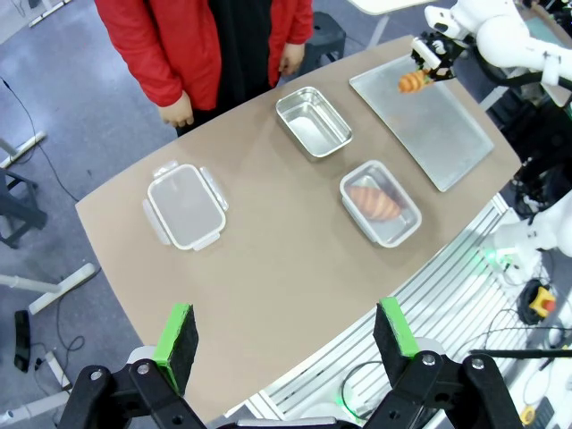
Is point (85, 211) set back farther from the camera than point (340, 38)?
Nope
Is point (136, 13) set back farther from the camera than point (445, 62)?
Nope
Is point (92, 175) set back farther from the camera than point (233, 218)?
Yep
